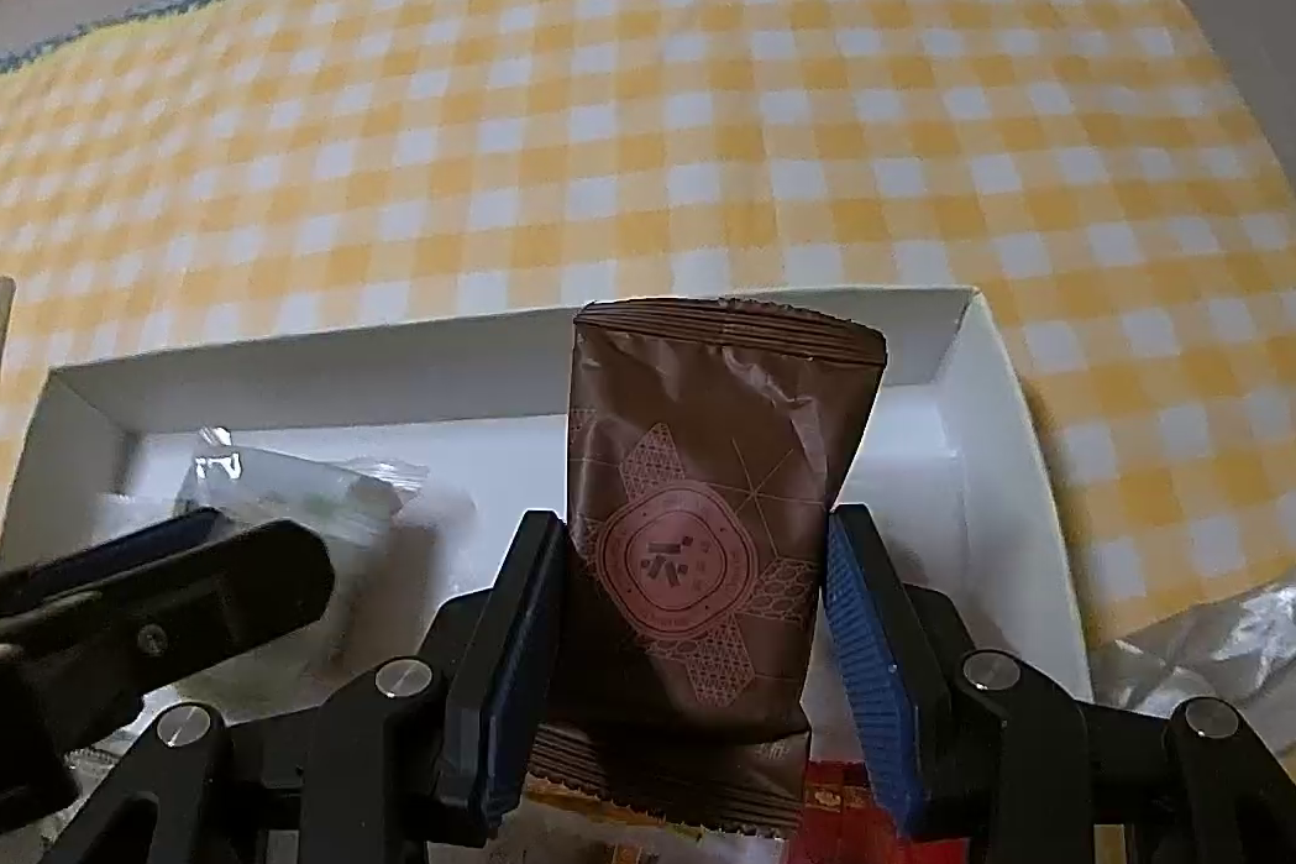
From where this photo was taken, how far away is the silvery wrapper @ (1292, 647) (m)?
It's roughly 0.162 m from the lens.

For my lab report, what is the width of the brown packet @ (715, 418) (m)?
Roughly 0.038 m.

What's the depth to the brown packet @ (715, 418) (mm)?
Estimated at 115 mm.

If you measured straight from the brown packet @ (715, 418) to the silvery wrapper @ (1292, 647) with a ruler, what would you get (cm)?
Roughly 20.2 cm.

